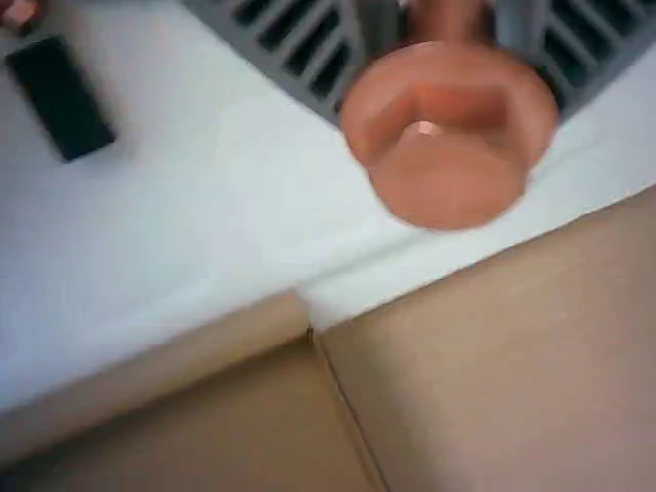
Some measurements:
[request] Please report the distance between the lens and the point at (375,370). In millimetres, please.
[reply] approximately 301 mm
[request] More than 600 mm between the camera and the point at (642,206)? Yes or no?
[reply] no
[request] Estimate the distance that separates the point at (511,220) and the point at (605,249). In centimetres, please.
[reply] approximately 5.8 cm
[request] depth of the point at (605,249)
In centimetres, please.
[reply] approximately 29.2 cm
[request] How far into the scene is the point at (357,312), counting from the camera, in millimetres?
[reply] approximately 306 mm
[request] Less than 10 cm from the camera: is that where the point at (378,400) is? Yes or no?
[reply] no
